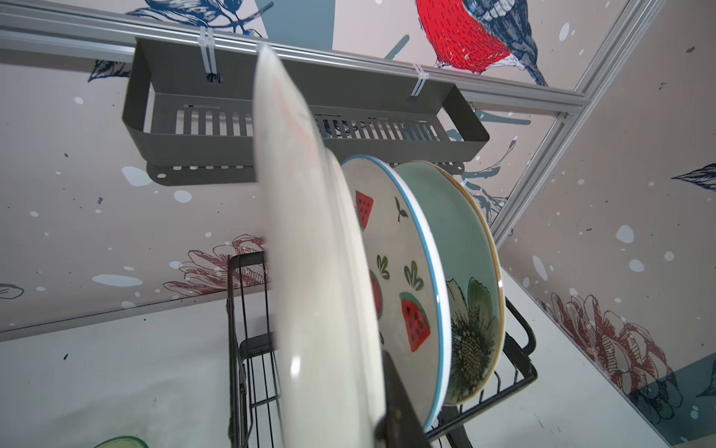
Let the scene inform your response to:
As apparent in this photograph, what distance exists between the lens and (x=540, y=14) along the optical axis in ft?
1.444

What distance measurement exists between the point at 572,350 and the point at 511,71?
1.895 feet

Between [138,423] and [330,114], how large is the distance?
48.4cm

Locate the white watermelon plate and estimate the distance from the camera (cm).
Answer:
[403, 271], 17.5 cm

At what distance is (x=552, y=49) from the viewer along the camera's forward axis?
489mm

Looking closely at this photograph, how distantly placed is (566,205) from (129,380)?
93.4cm

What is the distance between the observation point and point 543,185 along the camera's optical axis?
2.199ft

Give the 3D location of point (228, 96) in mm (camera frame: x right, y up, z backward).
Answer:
(-158, 141, -312)

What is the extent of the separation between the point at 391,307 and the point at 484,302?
0.066m

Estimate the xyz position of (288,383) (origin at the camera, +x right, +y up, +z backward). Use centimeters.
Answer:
(-2.0, -4.5, -7.3)

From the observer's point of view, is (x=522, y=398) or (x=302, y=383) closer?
(x=302, y=383)

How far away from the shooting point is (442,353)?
131 mm

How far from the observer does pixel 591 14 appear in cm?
46.9

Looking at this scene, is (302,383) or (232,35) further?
(232,35)

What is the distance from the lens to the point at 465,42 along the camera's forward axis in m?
0.427

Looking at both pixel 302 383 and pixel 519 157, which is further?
pixel 519 157

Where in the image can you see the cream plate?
(310,271)

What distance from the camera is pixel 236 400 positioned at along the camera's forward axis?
0.183 meters

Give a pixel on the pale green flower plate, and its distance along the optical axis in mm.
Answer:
[469,279], 186 mm

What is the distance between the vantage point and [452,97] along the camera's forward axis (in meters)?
0.400
